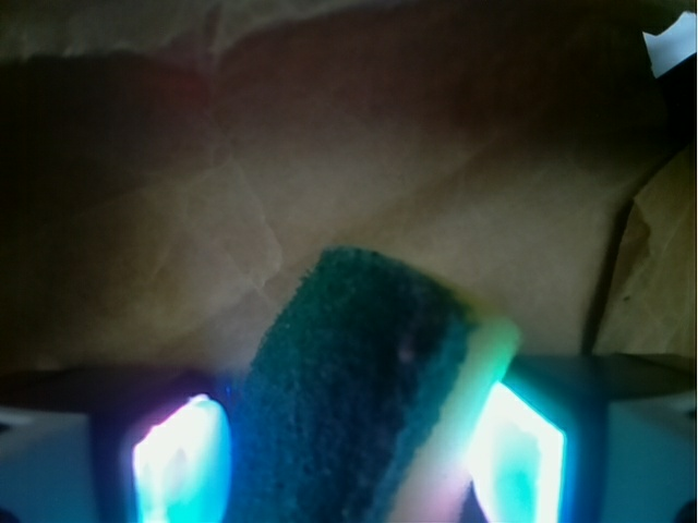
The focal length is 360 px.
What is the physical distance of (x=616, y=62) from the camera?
69mm

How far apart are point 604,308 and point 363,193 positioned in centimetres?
5.6

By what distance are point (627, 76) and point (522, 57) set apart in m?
0.03

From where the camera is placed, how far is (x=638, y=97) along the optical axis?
0.07 m

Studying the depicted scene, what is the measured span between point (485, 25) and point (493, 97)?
1.5cm

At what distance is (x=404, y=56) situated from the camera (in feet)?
0.23

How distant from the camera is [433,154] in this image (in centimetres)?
7.0

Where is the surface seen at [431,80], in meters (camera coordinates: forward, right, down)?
(0.069, 0.020, -0.037)

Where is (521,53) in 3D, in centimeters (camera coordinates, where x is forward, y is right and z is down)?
(7.0, 3.9, -4.3)

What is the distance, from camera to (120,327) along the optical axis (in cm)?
6.7

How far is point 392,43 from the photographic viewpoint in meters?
0.07

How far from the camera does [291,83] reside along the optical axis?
68mm

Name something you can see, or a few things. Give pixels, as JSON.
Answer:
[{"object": "green sponge", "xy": [349, 381]}]

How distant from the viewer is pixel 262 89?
68 mm
